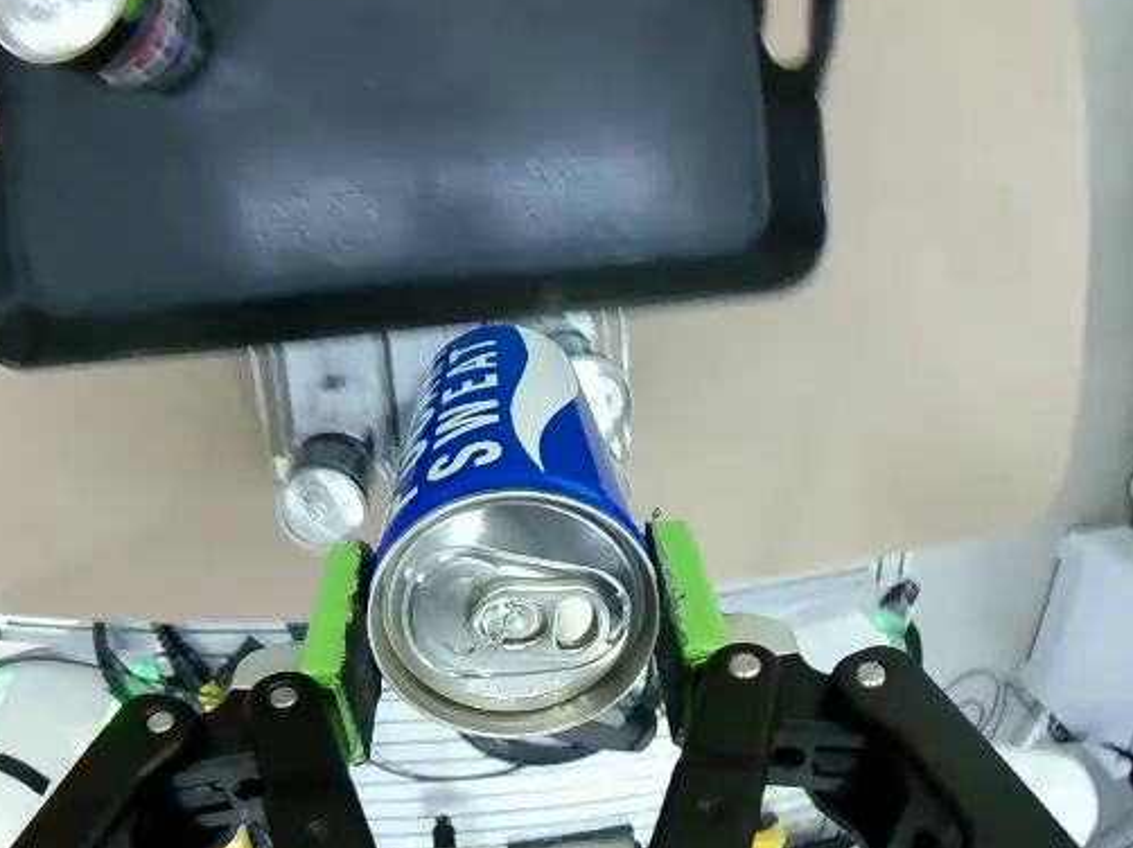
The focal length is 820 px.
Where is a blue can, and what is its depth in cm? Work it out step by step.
Pixel: (511, 601)
Edges: (384, 531), (639, 531)
Span in pixels = 639 - 384 = 255 px
Actual span ≈ 4.3 cm
Distance = focal length × actual span / span in pixels = 820 × 4.3 / 255 = 13.8 cm
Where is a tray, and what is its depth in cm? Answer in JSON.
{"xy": [490, 93], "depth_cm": 34.2}
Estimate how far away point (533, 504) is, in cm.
13.2
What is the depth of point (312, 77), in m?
0.339
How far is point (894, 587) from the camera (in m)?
0.773
